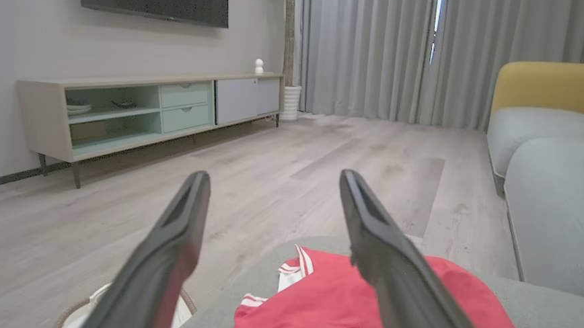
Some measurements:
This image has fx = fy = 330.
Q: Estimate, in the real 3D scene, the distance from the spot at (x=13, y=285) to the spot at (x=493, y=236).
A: 1.62 m
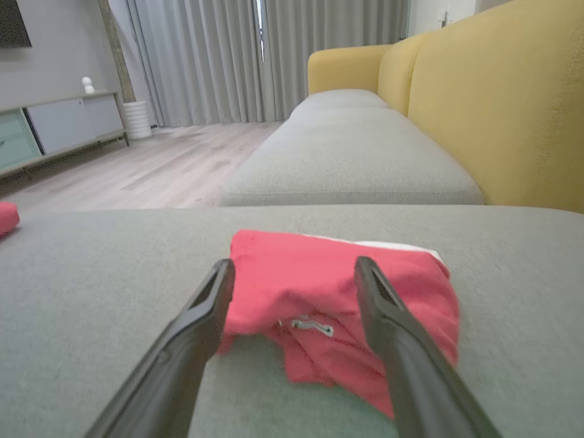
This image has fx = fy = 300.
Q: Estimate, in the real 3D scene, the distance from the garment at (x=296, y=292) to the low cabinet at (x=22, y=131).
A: 2.56 m
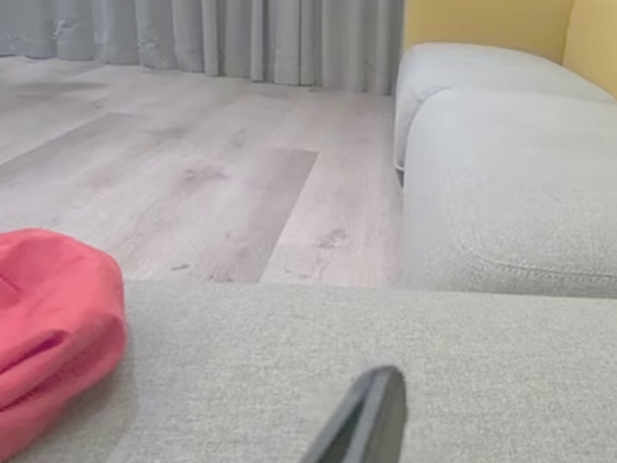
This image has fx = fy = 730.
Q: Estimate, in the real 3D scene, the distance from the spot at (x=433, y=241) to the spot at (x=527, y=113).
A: 0.58 m
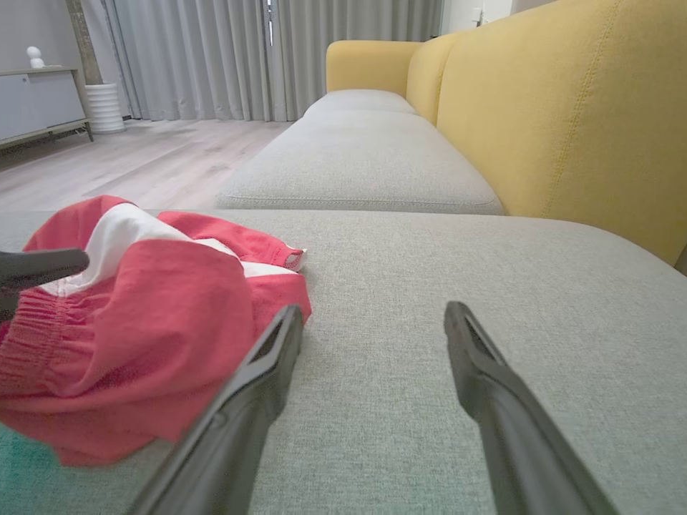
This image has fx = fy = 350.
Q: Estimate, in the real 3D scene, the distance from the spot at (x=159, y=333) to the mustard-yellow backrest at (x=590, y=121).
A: 0.63 m
